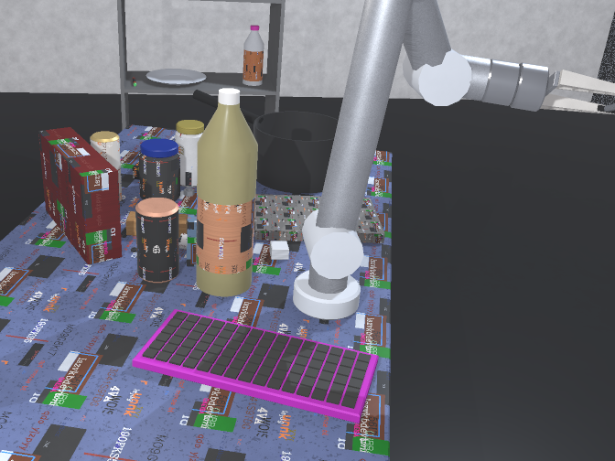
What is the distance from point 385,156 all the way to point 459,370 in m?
0.743

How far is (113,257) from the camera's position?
1.162 metres

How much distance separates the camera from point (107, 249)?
115.0 centimetres

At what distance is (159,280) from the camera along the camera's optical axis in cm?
110.3

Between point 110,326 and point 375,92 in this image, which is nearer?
point 375,92

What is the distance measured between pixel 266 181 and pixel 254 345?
1.916 feet

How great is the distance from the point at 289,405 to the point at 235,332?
15.3 centimetres

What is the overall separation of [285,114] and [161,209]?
594 millimetres

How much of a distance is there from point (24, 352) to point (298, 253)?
0.489m

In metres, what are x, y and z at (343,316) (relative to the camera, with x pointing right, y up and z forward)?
(0.053, -0.127, 1.055)

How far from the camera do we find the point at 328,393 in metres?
0.882

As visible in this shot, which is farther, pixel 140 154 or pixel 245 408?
pixel 140 154

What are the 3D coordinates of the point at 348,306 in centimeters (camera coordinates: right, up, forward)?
(6.0, -11.3, 105.2)

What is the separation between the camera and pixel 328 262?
3.333 feet

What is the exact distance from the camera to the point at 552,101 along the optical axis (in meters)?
1.073

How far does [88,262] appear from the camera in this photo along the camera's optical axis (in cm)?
113.9

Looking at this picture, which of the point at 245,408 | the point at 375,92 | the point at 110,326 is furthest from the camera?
the point at 110,326

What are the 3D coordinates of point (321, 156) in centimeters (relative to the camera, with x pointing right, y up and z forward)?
(2.9, 14.9, 144.2)

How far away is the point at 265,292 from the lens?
1111mm

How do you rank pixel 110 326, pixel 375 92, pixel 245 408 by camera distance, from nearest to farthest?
pixel 245 408, pixel 375 92, pixel 110 326

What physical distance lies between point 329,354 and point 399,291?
1.538 meters

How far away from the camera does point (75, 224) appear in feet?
3.787
